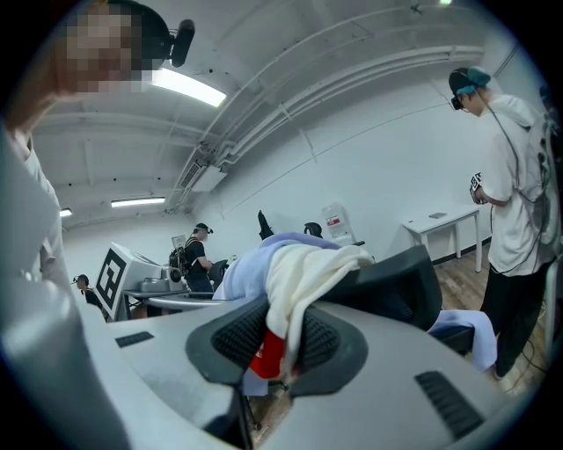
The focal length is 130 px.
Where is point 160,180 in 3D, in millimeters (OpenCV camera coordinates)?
(-2946, -1182, 2485)

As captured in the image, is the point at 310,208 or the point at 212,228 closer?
the point at 310,208

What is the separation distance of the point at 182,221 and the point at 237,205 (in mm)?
2389

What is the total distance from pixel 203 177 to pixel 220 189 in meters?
0.706

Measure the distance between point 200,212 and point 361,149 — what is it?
4346mm

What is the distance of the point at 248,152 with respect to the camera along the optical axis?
8.257ft

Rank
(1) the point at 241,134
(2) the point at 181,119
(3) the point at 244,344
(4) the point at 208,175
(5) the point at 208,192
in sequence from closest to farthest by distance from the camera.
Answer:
(3) the point at 244,344 → (2) the point at 181,119 → (1) the point at 241,134 → (4) the point at 208,175 → (5) the point at 208,192

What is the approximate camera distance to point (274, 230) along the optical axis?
2.473 meters

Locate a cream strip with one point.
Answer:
(299, 264)

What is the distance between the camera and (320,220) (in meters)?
2.011

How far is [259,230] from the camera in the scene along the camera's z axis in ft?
8.787

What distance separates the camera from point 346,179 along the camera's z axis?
67.94 inches

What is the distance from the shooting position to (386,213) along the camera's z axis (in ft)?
4.984

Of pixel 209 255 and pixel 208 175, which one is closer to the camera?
pixel 208 175

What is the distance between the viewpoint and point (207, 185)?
2729 millimetres

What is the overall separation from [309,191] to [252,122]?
66.22 inches

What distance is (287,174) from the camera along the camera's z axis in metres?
2.173

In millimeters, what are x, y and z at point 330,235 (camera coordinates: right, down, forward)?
(752, 98, 1949)
